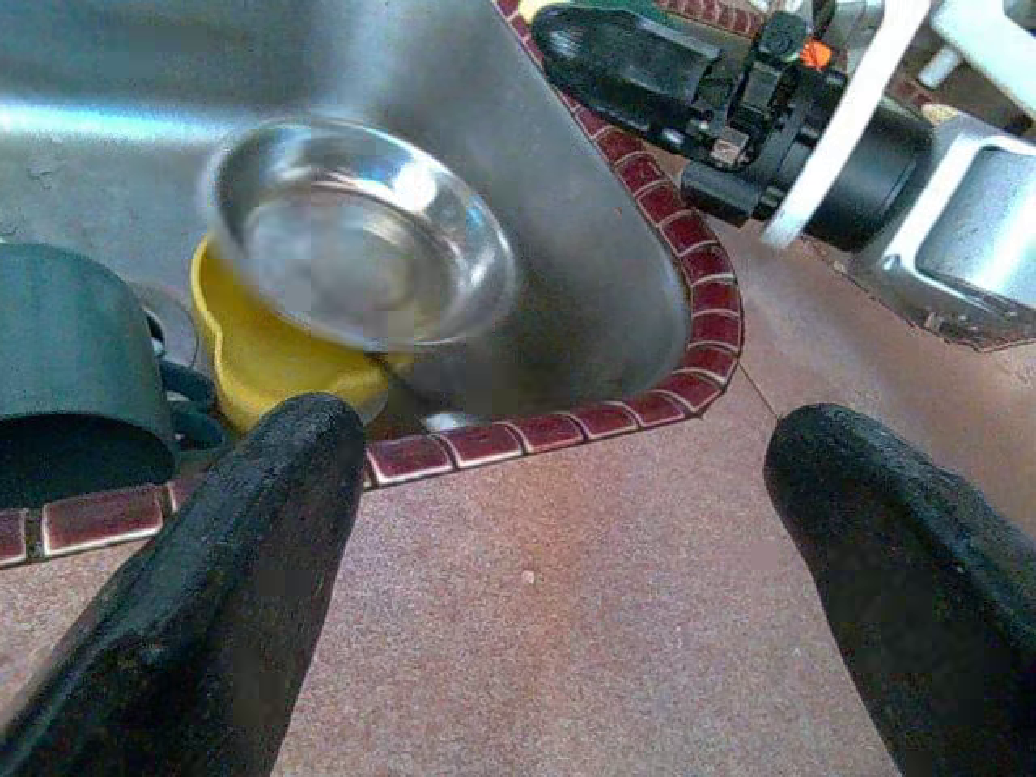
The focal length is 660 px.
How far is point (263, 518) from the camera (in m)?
0.067
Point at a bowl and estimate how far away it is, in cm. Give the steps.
Location: (343, 225)
Endpoints: (206, 184), (516, 288)
Size in the image = √((516 - 206)² + (288 - 184)²) = 327 px
Real size ≈ 14.1 cm
Distance from the camera = focal length × real size / size in the image = 660 × 14.1 / 327 = 28.5 cm
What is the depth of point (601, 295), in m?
0.299
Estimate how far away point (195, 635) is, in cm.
5.6
